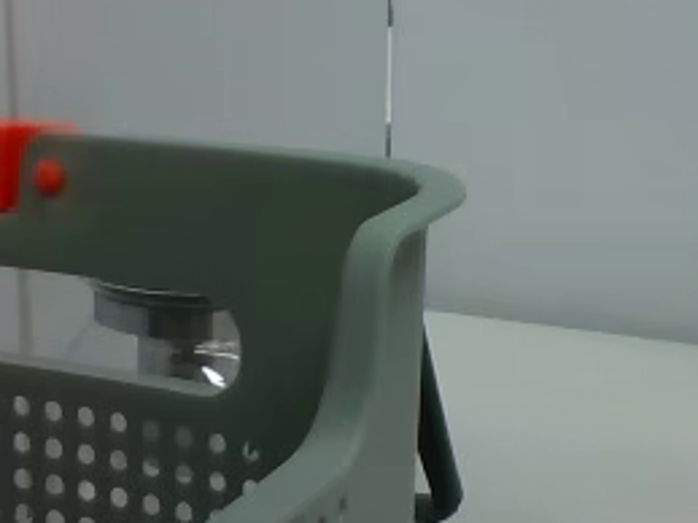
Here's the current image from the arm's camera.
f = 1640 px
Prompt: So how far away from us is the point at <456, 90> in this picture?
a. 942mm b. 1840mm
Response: a. 942mm

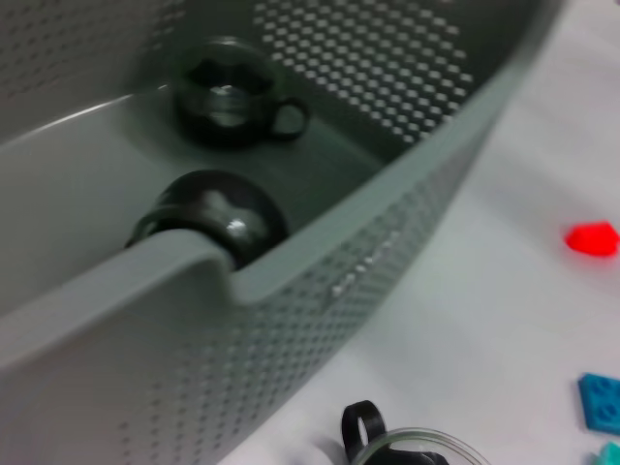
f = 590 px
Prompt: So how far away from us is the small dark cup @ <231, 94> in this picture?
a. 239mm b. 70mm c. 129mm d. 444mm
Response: d. 444mm

